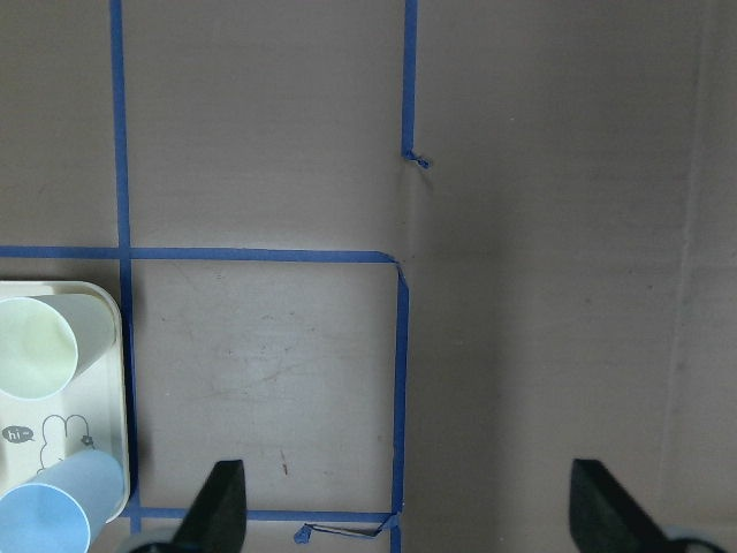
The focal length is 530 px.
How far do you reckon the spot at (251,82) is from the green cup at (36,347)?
About 11.2 inches
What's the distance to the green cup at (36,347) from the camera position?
About 17.6 inches
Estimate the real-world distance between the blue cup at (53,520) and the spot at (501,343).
About 16.2 inches
